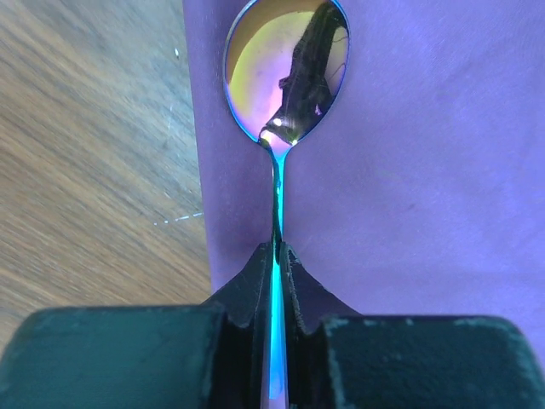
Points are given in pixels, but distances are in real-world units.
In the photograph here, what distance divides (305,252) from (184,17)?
0.357 feet

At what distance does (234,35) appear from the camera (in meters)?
0.108

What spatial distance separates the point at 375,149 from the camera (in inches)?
5.35

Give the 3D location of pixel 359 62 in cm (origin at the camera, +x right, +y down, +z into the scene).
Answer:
(2.9, -5.3, 11.9)

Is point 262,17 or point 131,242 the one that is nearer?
point 262,17

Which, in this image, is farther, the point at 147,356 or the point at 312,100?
the point at 312,100

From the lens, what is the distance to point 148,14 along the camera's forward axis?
0.363ft

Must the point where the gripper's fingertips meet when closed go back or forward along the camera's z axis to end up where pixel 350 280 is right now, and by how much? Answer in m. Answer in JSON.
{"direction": "forward", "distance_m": 0.023}

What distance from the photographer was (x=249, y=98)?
11.4 cm

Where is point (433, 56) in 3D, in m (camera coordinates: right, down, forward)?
(0.055, -0.055, 0.118)

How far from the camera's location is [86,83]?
4.79 inches

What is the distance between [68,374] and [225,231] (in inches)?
4.91

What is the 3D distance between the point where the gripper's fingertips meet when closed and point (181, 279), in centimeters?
5.6

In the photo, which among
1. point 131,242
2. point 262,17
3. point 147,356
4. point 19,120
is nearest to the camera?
point 147,356

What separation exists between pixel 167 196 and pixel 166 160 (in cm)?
1.7

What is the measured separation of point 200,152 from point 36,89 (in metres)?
0.063

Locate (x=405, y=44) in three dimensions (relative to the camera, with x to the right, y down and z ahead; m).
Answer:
(0.044, -0.058, 0.116)

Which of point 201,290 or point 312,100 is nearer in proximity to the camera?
point 312,100

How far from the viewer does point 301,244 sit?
159 millimetres

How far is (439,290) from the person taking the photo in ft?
0.582

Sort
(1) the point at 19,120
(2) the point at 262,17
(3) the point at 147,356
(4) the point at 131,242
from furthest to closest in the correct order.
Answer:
(4) the point at 131,242, (1) the point at 19,120, (2) the point at 262,17, (3) the point at 147,356

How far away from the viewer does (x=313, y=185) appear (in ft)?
0.471

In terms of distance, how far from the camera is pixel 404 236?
15.9 centimetres

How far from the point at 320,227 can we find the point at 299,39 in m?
0.080

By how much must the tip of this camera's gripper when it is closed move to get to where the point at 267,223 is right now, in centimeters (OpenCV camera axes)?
(-0.4, -1.2, 0.3)

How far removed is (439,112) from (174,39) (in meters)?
0.101

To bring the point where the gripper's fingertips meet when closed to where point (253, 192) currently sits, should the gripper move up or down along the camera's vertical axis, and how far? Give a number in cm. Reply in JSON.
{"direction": "up", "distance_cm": 2.5}
